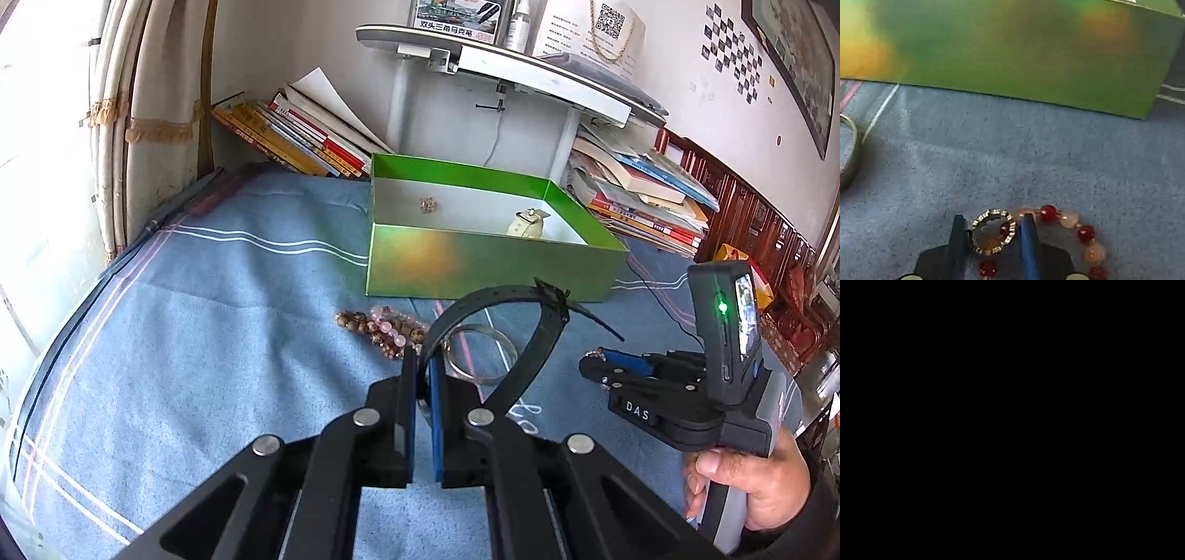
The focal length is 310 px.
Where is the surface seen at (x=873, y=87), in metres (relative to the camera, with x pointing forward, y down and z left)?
(0.190, -0.036, 0.093)

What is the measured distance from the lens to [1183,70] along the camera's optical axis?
0.222 meters

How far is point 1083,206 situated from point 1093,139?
4.4 centimetres

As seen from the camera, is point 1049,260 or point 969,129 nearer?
point 1049,260

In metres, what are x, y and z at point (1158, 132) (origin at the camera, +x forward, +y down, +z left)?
(0.176, -0.005, -0.090)

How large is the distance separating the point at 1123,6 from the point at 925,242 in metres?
0.139

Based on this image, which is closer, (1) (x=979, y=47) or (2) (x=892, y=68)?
(1) (x=979, y=47)

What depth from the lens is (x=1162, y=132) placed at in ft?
0.577

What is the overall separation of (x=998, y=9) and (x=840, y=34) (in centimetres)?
10.2

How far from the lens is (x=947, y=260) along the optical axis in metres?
0.087

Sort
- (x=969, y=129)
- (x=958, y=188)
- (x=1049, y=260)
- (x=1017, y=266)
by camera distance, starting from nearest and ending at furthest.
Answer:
1. (x=1049, y=260)
2. (x=1017, y=266)
3. (x=958, y=188)
4. (x=969, y=129)

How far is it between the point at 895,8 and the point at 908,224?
111 mm

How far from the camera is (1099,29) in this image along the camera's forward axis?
0.139m

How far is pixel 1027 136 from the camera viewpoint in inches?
6.61

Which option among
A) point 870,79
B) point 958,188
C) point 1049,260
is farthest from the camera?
point 870,79

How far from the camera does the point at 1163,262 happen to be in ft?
0.402

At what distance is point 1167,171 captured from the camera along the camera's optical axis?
156 mm

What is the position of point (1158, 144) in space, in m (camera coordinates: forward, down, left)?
(0.169, 0.002, -0.087)

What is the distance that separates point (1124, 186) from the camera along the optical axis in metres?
0.149

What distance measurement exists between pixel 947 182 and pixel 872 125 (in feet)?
0.204

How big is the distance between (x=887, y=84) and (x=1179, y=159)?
0.190 m

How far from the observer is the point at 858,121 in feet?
0.555
